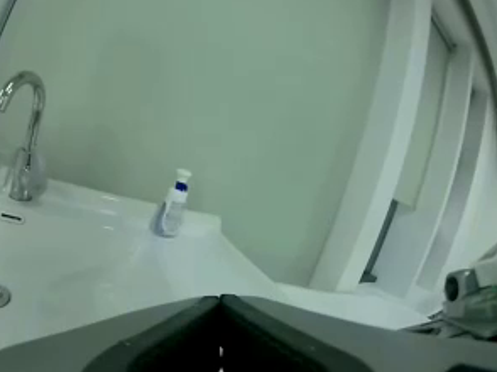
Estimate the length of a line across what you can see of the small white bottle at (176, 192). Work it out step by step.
True size ≈ 16.3 cm
Opposite edges: (163, 235), (184, 169)
Size in pixels = sqrt((184 - 163)^2 + (235 - 169)^2) = 69 px
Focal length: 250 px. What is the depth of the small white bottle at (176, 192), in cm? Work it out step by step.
Depth = focal length * true size / size in pixels = 250 * 16.3 / 69 = 59.1 cm
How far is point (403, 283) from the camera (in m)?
1.680
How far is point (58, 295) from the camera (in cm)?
41.7
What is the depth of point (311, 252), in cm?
122.6
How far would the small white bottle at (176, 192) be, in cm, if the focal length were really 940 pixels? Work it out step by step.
Depth = focal length * true size / size in pixels = 940 * 16.3 / 69 = 222.1 cm
